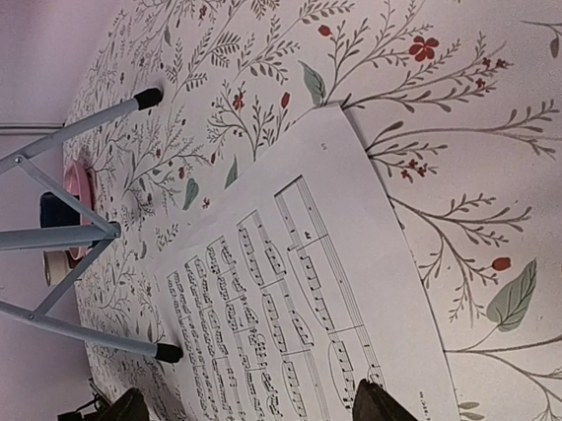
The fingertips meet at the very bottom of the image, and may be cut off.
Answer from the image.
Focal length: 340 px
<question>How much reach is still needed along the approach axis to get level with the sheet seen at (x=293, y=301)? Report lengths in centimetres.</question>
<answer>10.6 cm</answer>
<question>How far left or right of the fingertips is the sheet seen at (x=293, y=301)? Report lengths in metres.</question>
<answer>right: 0.027 m</answer>
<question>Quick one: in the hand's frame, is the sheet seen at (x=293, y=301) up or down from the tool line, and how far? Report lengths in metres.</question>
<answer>down: 0.039 m</answer>
